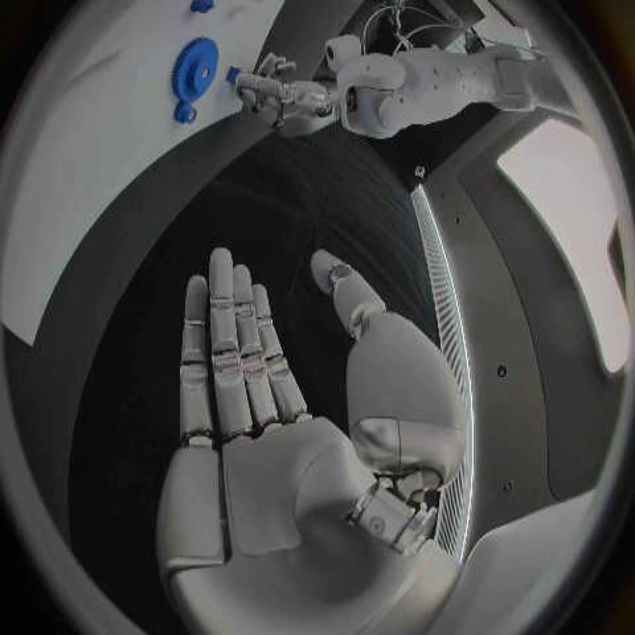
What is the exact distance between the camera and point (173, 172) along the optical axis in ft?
0.57

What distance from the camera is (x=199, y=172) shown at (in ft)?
0.78

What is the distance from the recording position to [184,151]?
16.9 centimetres

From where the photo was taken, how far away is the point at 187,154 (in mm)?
178

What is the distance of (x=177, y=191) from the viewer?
206mm
